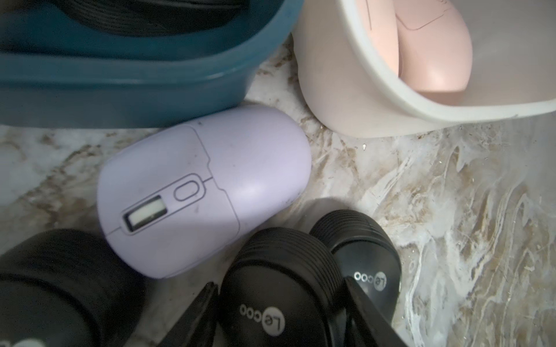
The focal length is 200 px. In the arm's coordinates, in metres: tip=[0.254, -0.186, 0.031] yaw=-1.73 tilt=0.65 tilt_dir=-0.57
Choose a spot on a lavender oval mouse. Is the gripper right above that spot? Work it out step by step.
Lavender oval mouse: at (190, 188)
Where the gripper would land: (274, 290)
Offset right in the picture ≈ -0.039 m
Offset up in the picture ≈ 0.045 m
Picture right, in the arm's axes = (cos(yaw), sin(yaw)) = (cos(-1.73), sin(-1.73)) = (-0.159, -0.987)
Picture up, in the arm's axes = (-sin(yaw), cos(yaw)) = (0.987, -0.159)
Move = offset right × picture right + offset up × picture up = -0.039 × (-0.159, -0.987) + 0.045 × (0.987, -0.159) = (0.051, 0.031) m
Goal = tip + move = (0.254, -0.186) + (0.051, 0.031) = (0.305, -0.155) m
Length of the move = √(0.051² + 0.031²) = 0.060 m
Lined up (within 0.02 m)? 0.060 ≥ 0.02, so no
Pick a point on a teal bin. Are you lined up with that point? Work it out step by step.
Teal bin: at (82, 77)
Where the gripper would land: (274, 290)
Offset right in the picture ≈ -0.059 m
Offset up in the picture ≈ 0.066 m
Picture right, in the arm's axes = (cos(yaw), sin(yaw)) = (cos(-1.73), sin(-1.73)) = (-0.159, -0.987)
Picture up, in the arm's axes = (-sin(yaw), cos(yaw)) = (0.987, -0.159)
Move = offset right × picture right + offset up × picture up = -0.059 × (-0.159, -0.987) + 0.066 × (0.987, -0.159) = (0.075, 0.048) m
Goal = tip + move = (0.254, -0.186) + (0.075, 0.048) = (0.329, -0.138) m
Length of the move = √(0.075² + 0.048²) = 0.089 m
Lined up (within 0.02 m)? 0.089 ≥ 0.02, so no
